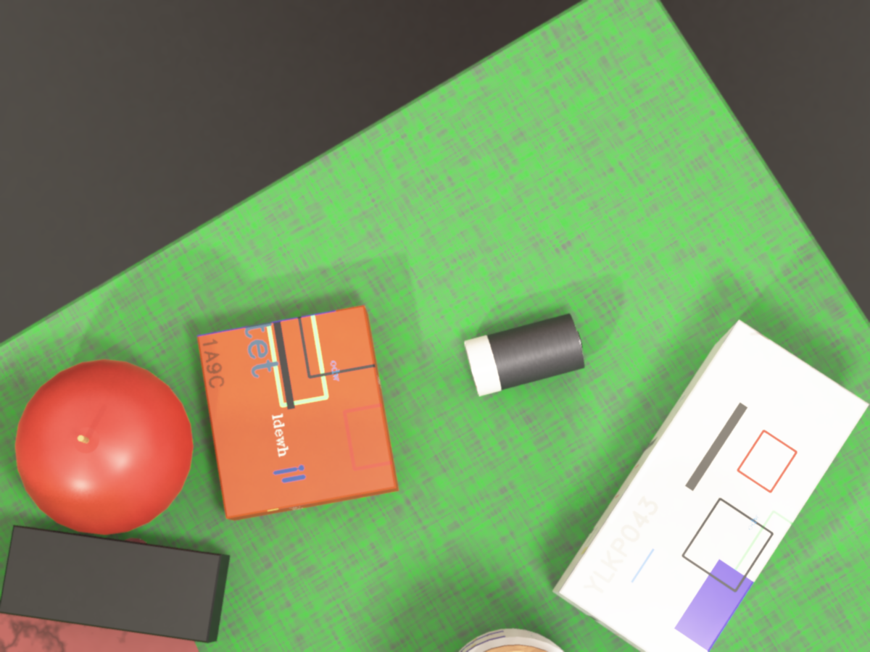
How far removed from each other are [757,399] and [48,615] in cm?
32.2

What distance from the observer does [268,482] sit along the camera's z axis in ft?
2.513

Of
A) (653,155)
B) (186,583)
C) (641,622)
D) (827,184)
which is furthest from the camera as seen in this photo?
(827,184)

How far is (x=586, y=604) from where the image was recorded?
2.308 ft

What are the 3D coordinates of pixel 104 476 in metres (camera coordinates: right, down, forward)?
(-0.139, 0.063, 0.727)

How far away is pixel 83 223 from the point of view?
5.493ft

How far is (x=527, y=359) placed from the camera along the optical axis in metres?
0.772

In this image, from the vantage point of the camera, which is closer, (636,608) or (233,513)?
(636,608)

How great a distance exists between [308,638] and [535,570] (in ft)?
0.352

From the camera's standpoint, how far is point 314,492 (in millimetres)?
765

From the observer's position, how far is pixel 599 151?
0.811 meters

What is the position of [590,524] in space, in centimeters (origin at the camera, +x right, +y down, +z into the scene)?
(7.1, 9.1, 78.6)

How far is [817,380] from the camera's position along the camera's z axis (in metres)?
0.714

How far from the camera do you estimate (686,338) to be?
2.615 feet

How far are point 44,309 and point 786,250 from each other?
40.02 inches

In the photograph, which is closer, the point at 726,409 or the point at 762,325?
the point at 726,409

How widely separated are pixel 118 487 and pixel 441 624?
0.528ft
